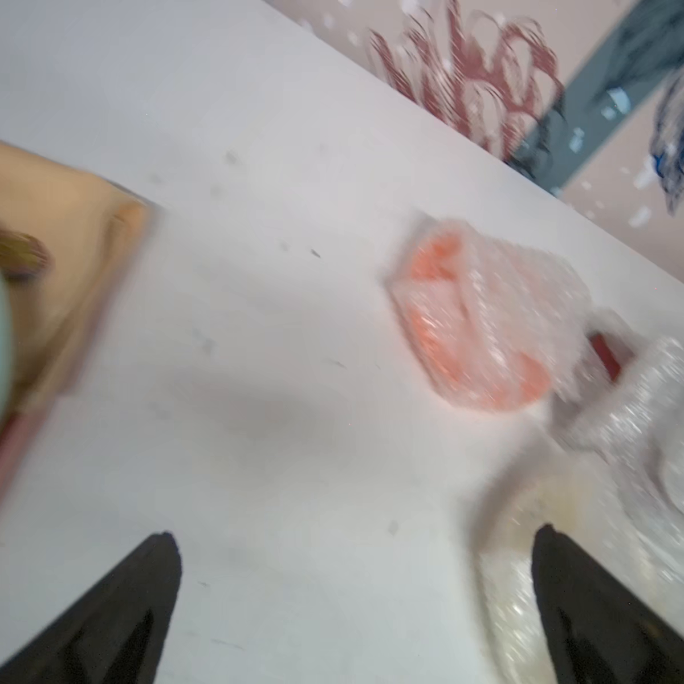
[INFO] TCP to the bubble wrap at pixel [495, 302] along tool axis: 192 mm.
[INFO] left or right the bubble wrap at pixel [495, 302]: Right.
